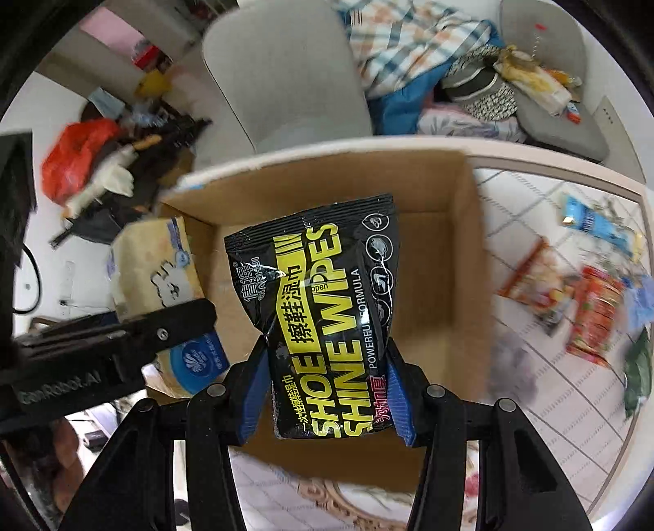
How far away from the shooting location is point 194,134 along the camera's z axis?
1456 millimetres

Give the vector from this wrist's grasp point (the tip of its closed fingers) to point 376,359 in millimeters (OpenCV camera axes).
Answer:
(20, -3, -32)

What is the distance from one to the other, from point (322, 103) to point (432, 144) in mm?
478

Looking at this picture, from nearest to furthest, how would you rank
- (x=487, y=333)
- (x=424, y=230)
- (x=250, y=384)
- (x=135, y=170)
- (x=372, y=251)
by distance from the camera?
1. (x=250, y=384)
2. (x=372, y=251)
3. (x=487, y=333)
4. (x=424, y=230)
5. (x=135, y=170)

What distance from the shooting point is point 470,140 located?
9.88 inches

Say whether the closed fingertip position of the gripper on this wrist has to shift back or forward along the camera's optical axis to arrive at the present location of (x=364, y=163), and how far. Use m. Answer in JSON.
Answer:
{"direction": "forward", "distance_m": 0.061}

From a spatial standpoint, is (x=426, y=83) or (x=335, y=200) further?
(x=426, y=83)

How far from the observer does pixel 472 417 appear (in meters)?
0.063

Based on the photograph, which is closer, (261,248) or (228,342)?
(261,248)

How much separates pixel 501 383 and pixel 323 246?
0.853 ft

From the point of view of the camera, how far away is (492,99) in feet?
1.691

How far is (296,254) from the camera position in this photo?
0.104m

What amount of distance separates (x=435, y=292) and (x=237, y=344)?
25.2 centimetres

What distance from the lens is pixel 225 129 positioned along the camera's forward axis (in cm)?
144.1

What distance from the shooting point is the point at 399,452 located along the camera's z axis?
0.177 metres

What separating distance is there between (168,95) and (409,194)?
3.354m

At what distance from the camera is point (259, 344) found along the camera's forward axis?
105 millimetres

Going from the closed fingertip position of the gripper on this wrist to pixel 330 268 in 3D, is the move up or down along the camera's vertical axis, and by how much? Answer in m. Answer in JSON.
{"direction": "up", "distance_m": 0.040}

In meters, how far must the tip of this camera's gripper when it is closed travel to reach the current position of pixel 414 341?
0.149

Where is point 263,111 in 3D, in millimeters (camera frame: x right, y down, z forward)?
(-184, -501, 626)

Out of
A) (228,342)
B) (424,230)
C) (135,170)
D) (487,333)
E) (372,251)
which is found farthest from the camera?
(135,170)

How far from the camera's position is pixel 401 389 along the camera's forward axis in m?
0.079

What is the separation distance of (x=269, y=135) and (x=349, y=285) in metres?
0.793

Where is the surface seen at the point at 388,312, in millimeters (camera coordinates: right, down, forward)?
(26, 14, 99)

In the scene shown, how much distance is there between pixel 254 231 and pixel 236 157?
151.0 cm

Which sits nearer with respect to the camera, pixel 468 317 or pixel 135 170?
pixel 468 317

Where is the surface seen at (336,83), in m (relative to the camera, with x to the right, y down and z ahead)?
(0.031, -0.505, 0.513)
